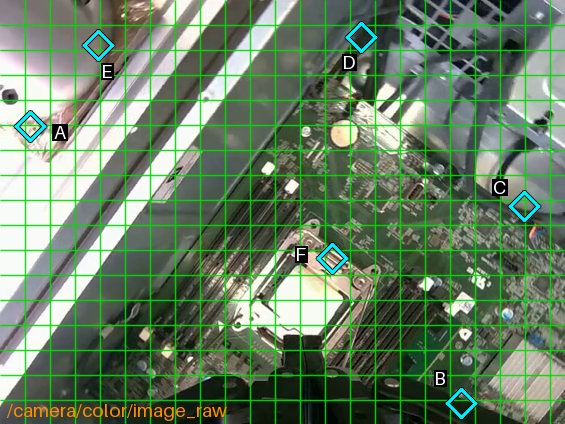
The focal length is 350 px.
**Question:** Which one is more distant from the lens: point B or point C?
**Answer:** Point C.

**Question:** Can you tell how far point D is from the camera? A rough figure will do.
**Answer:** Approx. 0.27 metres.

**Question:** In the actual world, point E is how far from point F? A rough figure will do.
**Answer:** Approx. 0.24 metres.

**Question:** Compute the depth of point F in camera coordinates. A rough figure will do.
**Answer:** Approx. 0.25 metres.

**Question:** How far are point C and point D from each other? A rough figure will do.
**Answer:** Approx. 0.18 metres.

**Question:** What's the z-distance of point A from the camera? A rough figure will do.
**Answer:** Approx. 0.29 metres.

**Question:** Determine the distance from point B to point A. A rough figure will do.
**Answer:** Approx. 0.35 metres.

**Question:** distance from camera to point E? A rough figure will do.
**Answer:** Approx. 0.27 metres.

